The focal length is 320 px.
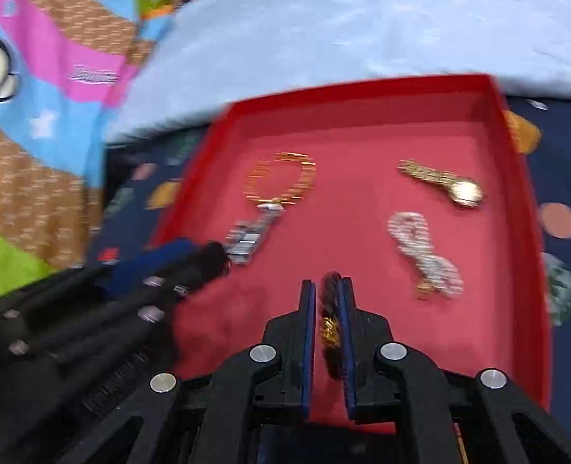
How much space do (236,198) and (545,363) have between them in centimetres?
25.9

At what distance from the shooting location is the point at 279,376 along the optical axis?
0.078m

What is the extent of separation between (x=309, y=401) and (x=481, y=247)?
162mm

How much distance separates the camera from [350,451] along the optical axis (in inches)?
5.79

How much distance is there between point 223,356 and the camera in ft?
0.691

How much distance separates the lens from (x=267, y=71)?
33.1 centimetres

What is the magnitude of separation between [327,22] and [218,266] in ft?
1.203

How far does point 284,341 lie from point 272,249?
0.154 meters

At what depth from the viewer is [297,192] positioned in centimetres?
25.8

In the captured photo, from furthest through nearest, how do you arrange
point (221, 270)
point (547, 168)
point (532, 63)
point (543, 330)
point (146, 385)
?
point (532, 63) → point (547, 168) → point (221, 270) → point (543, 330) → point (146, 385)

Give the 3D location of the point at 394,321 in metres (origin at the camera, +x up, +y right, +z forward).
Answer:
(-0.054, 0.063, 0.179)

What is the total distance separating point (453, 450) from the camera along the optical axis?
0.045 metres

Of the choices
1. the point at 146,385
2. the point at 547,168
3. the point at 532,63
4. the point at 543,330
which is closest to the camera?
the point at 146,385

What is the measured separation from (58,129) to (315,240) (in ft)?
1.580

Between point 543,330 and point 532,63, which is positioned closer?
point 543,330

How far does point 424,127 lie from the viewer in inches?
9.71

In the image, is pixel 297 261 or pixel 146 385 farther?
pixel 297 261

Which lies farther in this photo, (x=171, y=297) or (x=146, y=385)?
(x=171, y=297)

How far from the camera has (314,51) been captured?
1.051 feet

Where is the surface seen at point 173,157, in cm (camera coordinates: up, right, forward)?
(9.0, -14.1, 37.8)

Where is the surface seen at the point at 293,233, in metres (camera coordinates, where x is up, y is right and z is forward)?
(-0.001, 0.006, 0.242)

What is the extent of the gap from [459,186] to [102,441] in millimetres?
230

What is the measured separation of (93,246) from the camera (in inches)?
13.86
